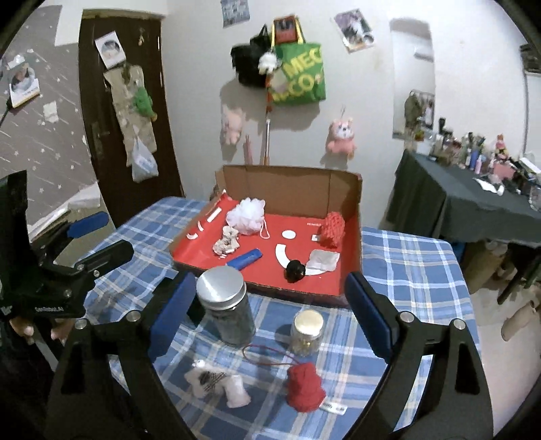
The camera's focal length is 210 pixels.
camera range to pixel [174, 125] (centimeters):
158.6
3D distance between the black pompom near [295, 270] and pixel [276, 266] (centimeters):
5.9
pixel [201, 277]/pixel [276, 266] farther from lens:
pixel [276, 266]
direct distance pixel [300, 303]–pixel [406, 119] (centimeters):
129.3
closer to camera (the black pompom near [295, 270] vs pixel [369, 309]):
pixel [369, 309]
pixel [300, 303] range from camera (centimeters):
32.2
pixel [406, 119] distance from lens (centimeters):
99.8
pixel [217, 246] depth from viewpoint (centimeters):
44.2
